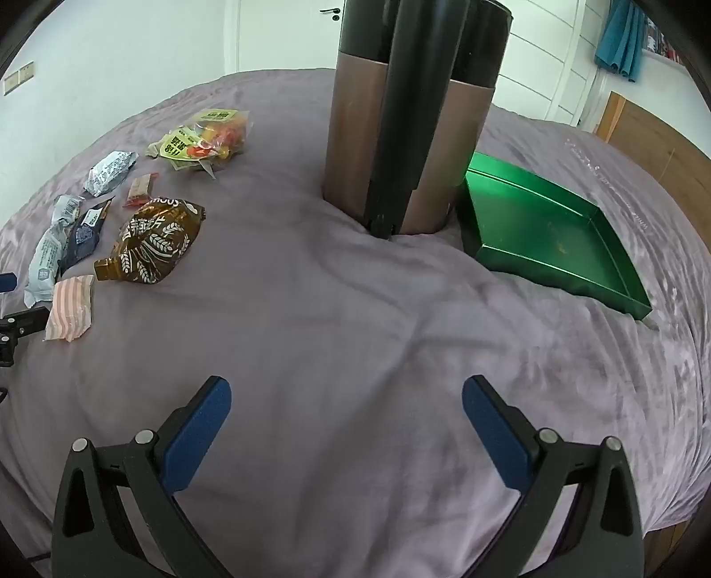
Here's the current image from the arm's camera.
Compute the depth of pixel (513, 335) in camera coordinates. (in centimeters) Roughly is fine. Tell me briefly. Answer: The camera sees pixel (513, 335) at a depth of 17 centimeters.
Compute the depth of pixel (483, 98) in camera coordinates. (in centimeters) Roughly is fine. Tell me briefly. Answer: The camera sees pixel (483, 98) at a depth of 15 centimeters.
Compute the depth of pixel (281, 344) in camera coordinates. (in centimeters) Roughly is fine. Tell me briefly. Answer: The camera sees pixel (281, 344) at a depth of 15 centimeters.
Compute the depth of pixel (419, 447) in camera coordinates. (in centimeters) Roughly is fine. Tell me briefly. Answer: The camera sees pixel (419, 447) at a depth of 12 centimeters.
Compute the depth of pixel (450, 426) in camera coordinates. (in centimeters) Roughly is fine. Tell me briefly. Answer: The camera sees pixel (450, 426) at a depth of 13 centimeters.
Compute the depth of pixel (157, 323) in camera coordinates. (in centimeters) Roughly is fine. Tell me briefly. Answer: The camera sees pixel (157, 323) at a depth of 15 centimeters.
